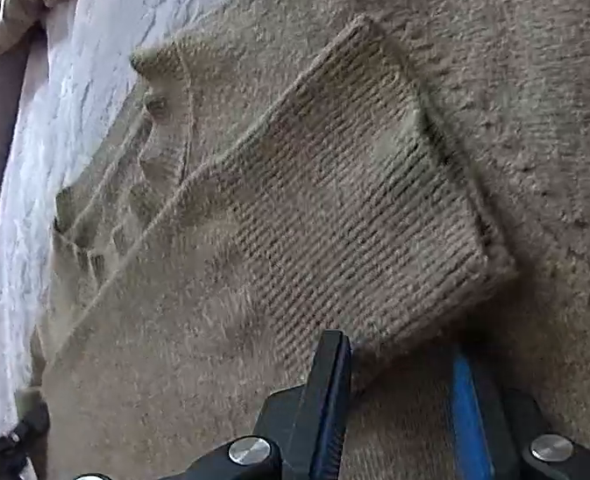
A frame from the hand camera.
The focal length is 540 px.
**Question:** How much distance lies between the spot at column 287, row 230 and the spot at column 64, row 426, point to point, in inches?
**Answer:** 9.7 in

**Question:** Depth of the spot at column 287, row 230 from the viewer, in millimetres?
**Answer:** 151 mm

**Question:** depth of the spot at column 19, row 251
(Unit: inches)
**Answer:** 16.8 in

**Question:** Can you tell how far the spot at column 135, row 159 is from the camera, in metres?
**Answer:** 0.237 m

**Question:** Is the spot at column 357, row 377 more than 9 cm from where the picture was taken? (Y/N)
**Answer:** Y

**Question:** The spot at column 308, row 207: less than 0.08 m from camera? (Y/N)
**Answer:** N

